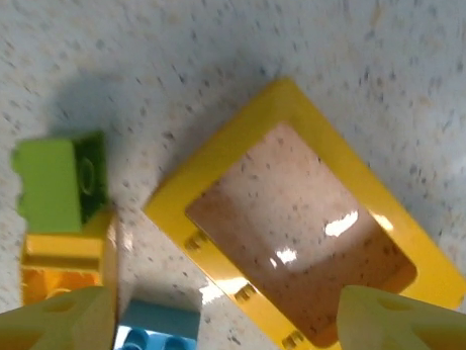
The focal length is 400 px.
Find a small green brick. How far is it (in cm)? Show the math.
Pixel: (61, 170)
Opposite edges: (56, 137), (67, 232)
Apparent span = √((67 - 56)² + (232 - 137)²) = 96 px
Real span ≈ 3.2 cm
Depth = focal length × real span / apparent span = 400 × 3.2 / 96 = 13.3 cm
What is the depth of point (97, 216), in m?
0.155
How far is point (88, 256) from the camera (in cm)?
14.6
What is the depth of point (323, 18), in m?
0.148
